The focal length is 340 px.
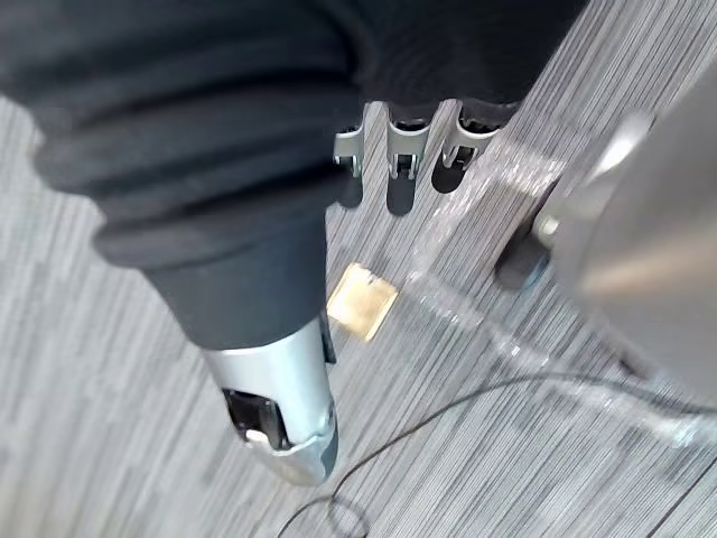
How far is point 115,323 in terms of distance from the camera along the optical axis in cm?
81.5

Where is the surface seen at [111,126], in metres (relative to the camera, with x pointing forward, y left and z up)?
(0.037, 0.026, 0.017)

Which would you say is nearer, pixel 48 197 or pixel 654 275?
pixel 654 275

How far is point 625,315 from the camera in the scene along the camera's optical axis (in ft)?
0.497

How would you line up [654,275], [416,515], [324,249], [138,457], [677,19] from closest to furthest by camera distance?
[324,249]
[654,275]
[677,19]
[416,515]
[138,457]

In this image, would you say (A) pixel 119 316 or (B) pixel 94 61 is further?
(A) pixel 119 316

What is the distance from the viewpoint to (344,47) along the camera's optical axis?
5.2cm

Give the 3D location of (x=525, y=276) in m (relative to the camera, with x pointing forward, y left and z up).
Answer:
(0.521, -0.272, 0.009)

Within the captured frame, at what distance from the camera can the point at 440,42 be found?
2.26 inches

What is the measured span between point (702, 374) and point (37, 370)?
1.401m

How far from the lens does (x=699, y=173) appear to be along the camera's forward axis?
0.344 ft

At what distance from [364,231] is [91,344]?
78.1 centimetres

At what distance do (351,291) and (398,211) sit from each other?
46.3cm

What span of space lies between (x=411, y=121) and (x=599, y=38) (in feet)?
1.878

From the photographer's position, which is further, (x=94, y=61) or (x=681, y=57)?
(x=681, y=57)

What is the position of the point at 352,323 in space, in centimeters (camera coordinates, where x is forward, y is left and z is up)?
(64.8, -0.6, -7.9)

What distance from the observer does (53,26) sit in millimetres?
37

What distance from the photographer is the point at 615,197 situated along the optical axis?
16.8cm

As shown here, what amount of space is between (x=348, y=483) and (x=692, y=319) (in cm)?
71.5

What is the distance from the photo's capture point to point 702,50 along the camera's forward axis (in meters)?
0.445

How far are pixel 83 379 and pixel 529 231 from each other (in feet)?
3.662

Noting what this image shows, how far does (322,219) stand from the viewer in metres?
0.051

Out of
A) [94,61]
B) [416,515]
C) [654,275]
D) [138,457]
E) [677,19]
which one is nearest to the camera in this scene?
[94,61]
